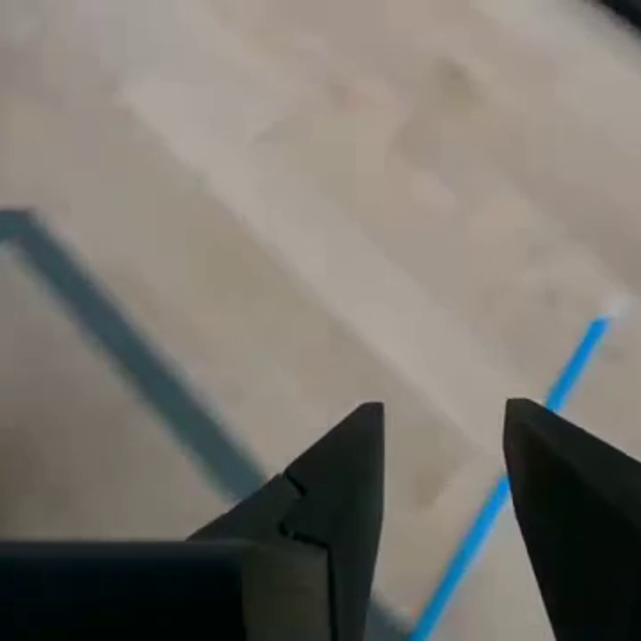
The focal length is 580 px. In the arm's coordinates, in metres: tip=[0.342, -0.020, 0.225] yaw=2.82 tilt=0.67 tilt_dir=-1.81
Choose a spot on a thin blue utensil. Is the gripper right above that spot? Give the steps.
Thin blue utensil: at (478, 535)
Going straight down, the gripper lands at: (429, 479)
Offset right in the image: about 0.027 m
Offset up in the image: about -0.031 m
Image right, in the arm's axes = (cos(yaw), sin(yaw)) = (cos(2.82), sin(2.82)) = (-0.949, 0.316)
Image up, in the arm's axes = (-sin(yaw), cos(yaw)) = (-0.316, -0.949)
Move = offset right * image right + offset up * image up = 0.027 * (-0.949, 0.316) + (-0.031) * (-0.316, -0.949) = (-0.016, 0.038) m
Goal = tip + move = (0.342, -0.020) + (-0.016, 0.038) = (0.326, 0.018) m
Length of the move = sqrt((-0.016)^2 + 0.038^2) = 0.041 m
Lined up (within 0.02 m)? 0.041 >= 0.02, so no
